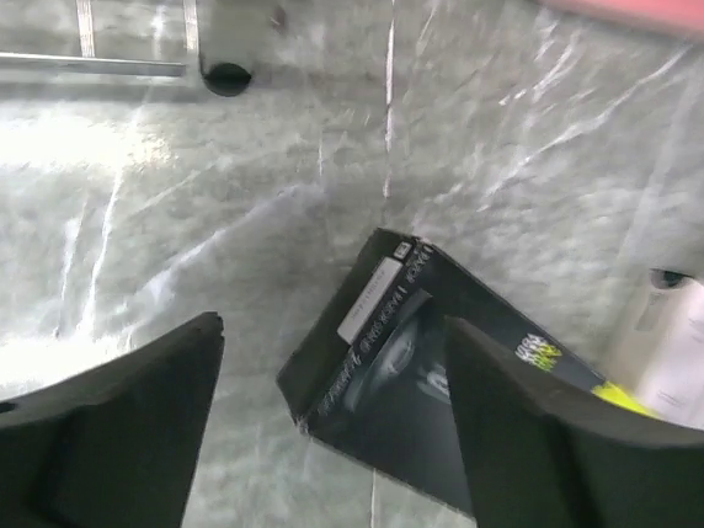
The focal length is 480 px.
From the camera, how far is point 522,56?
0.27 meters

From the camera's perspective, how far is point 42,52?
0.20 metres

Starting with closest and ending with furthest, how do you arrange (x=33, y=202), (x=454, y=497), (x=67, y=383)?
(x=67, y=383), (x=33, y=202), (x=454, y=497)

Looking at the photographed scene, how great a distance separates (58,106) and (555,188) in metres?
0.26

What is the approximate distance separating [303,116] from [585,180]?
0.18 m

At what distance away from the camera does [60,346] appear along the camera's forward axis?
0.702 feet

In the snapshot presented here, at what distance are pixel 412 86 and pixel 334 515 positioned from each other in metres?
0.24

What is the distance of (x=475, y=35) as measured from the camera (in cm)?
25.5

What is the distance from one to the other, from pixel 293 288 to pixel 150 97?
0.358 feet

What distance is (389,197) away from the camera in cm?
25.3

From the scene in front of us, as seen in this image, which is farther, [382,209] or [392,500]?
[392,500]

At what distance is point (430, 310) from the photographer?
20.8cm

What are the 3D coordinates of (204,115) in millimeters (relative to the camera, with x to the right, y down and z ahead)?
(-67, -68, 219)

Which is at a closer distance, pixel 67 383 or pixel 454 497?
pixel 67 383

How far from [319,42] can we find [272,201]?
79 mm

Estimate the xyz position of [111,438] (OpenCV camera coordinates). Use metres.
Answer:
(-0.041, 0.030, 0.082)

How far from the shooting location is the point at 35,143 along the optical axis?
20.0cm

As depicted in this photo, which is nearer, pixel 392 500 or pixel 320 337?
pixel 320 337

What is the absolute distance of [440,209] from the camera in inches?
10.38

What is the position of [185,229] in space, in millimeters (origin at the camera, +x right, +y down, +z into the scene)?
(-77, -16, 224)

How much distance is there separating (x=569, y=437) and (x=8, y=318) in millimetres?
227

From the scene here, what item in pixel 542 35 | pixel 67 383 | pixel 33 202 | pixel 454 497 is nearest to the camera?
pixel 67 383

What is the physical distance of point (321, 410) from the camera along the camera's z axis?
201mm
